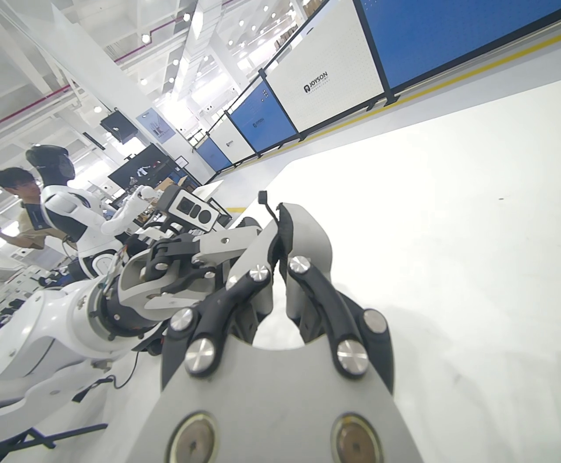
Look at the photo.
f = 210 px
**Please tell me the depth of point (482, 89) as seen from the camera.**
~130.1 centimetres

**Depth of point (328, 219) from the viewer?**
~35.3 centimetres

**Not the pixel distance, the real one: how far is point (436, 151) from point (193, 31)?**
~744.4 centimetres

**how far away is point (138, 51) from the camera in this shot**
~530.1 centimetres

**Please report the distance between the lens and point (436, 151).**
~30.6 centimetres

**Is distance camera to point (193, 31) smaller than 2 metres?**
No

